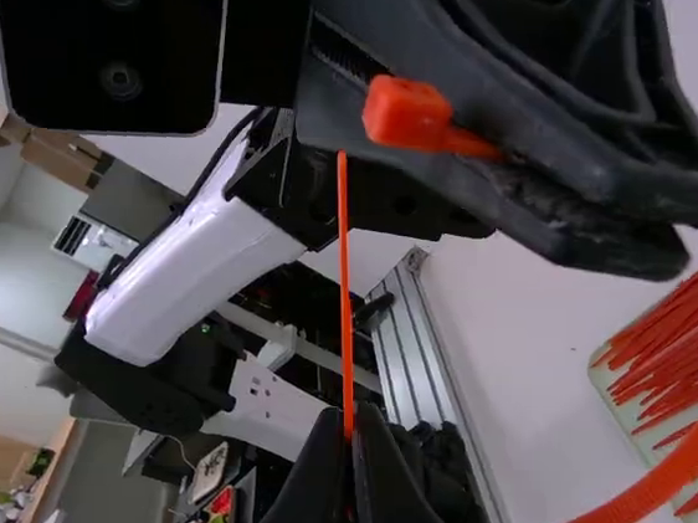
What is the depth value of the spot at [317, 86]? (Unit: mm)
101 millimetres.
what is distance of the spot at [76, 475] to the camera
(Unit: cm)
242.6 centimetres.
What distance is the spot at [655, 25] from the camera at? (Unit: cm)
8.0 centimetres.
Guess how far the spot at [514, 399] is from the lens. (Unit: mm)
633 millimetres.
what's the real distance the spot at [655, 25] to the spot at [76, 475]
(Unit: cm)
295.5 centimetres.
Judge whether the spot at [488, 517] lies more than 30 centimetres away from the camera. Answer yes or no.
Yes.
